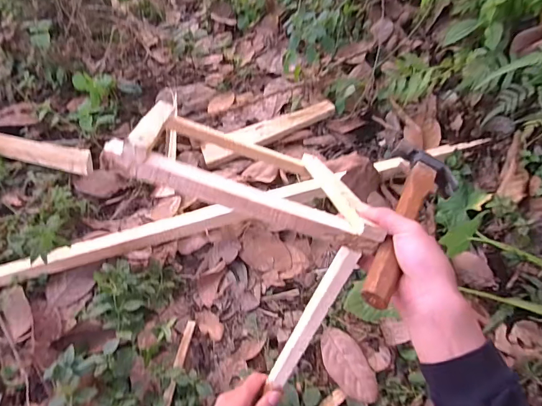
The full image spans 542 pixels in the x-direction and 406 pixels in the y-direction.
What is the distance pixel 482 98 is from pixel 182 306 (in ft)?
2.63

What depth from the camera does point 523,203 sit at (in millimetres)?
694

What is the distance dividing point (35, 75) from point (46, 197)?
0.42 metres

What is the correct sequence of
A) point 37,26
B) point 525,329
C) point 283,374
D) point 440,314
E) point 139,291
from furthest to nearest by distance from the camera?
1. point 37,26
2. point 139,291
3. point 525,329
4. point 283,374
5. point 440,314

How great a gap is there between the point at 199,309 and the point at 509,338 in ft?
1.75

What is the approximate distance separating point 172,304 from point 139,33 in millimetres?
733

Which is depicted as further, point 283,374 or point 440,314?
point 283,374

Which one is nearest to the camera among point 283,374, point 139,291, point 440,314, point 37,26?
point 440,314

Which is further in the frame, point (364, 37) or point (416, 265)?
point (364, 37)

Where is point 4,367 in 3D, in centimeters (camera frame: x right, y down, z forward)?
(-46.9, 28.7, 62.3)

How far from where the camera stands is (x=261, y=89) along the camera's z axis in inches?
41.26

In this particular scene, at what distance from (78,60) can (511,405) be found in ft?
3.62

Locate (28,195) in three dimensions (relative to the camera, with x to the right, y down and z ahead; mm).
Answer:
(-549, -16, 810)

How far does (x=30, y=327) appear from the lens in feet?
2.17

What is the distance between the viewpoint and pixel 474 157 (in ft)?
2.60

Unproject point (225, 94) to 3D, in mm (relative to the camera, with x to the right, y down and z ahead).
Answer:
(-131, -304, 1041)

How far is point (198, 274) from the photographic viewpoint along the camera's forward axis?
770mm

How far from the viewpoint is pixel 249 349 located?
686 mm

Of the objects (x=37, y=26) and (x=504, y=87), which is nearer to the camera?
(x=504, y=87)

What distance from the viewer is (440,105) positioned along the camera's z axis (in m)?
0.89

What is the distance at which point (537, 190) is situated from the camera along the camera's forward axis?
703mm

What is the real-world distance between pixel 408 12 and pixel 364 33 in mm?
124

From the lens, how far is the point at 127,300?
26.00 inches
